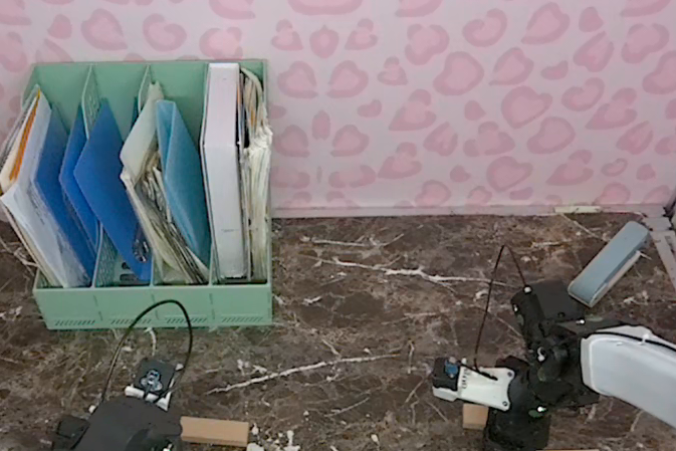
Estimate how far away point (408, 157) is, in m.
1.196
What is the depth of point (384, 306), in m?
1.115
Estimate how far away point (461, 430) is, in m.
0.985
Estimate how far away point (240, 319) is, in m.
1.083
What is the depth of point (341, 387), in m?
1.031
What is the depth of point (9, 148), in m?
0.952
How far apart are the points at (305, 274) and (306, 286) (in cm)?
2.4
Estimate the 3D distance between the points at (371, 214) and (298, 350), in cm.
29.7
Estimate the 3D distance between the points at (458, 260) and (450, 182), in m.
0.142
